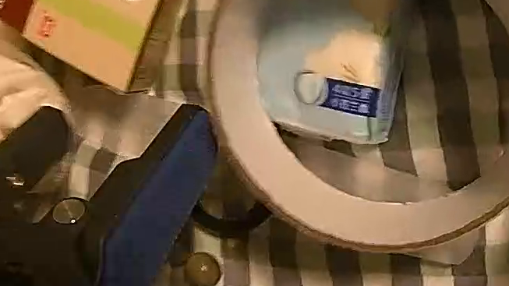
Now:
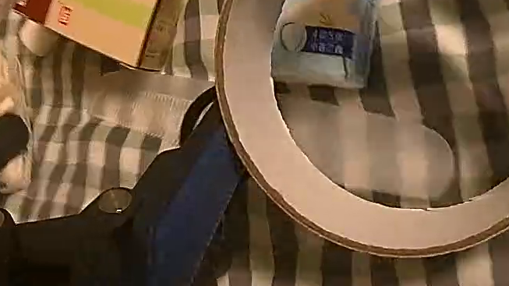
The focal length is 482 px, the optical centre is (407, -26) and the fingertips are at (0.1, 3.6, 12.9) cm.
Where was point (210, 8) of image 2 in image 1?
[207, 28]
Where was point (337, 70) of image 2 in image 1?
[360, 129]
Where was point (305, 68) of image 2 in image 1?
[322, 123]
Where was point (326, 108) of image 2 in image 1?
[341, 157]
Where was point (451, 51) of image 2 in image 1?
[483, 108]
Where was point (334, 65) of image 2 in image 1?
[356, 123]
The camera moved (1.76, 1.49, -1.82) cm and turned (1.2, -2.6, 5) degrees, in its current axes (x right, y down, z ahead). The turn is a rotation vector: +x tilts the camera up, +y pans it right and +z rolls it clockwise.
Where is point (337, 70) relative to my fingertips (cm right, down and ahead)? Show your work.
Match in image 1: (360, 129)
Lens distortion: small
Without the rotation = (360, 129) rotated by (-1.2, 2.6, -5) degrees = (396, 142)
Disparity in y = 142 - 70 = 72 px
Pixels from centre = 142 - (-26) = 168 px
Depth = (focal length * move down - pixels from centre * move ahead) / disparity = (482 * 1.49 - 168 * (-1.82)) / 72 = (718.18 - (-305.76)) / 72 = 1023.94 / 72 = 14.2 cm
Right of the camera = (x - centre x) * depth / focal length = (337 - 407) * 14.2 / 482 = -2.1 cm
Down from the camera = (y - centre y) * depth / focal length = (70 - (-26)) * 14.2 / 482 = 2.8 cm
From the fingertips = (right, down, depth) - fingertips = (-2.1, 2.8, 14.2) - (0.1, 3.6, 12.9) = (-2.2, -0.8, 1.3) cm
Between the fingers? maybe
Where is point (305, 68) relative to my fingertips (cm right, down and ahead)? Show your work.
Match in image 1: (322, 123)
Lens distortion: small
Without the rotation = (322, 123) rotated by (-1.2, 2.6, -5) degrees = (358, 139)
Disparity in y = 139 - 68 = 71 px
Pixels from centre = 139 - (-26) = 165 px
Depth = (focal length * move down - pixels from centre * move ahead) / disparity = (482 * 1.49 - 165 * (-1.82)) / 71 = (718.18 - (-300.3)) / 71 = 1018.48 / 71 = 14.3 cm
Right of the camera: about -3.2 cm
Down from the camera: about 2.9 cm
From the fingertips = (right, down, depth) - fingertips = (-3.2, 2.9, 14.3) - (0.1, 3.6, 12.9) = (-3.3, -0.7, 1.4) cm
Between the fingers? no
